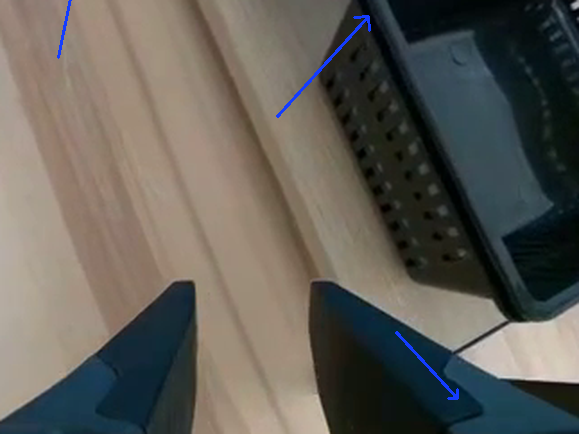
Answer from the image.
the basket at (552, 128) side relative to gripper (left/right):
right
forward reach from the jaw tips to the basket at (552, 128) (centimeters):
14.3
